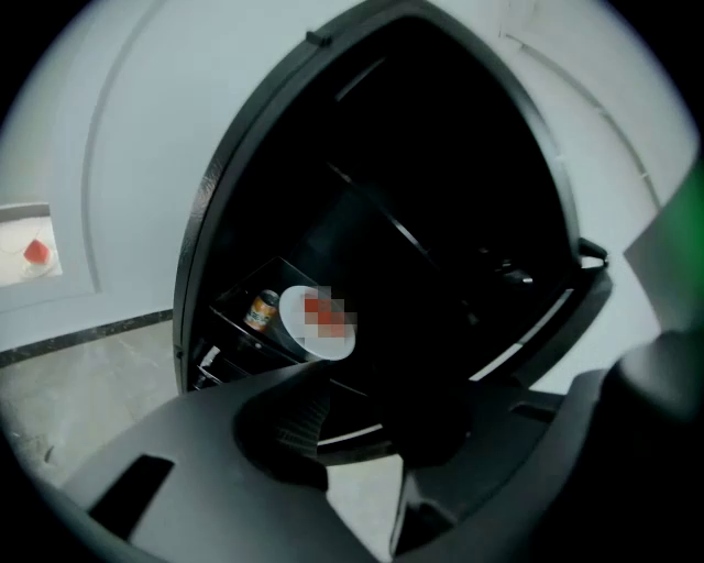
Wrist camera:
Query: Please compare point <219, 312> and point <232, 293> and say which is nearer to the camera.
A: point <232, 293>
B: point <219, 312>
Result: B
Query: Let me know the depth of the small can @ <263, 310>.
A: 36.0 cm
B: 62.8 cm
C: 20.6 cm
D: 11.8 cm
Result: A
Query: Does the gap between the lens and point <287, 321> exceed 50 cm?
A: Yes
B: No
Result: B
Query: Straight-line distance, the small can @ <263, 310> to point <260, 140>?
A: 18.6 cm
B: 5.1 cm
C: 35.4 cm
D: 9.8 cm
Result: C
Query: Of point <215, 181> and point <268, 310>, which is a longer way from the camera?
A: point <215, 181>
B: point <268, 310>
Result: B
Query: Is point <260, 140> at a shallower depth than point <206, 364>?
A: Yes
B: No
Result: A
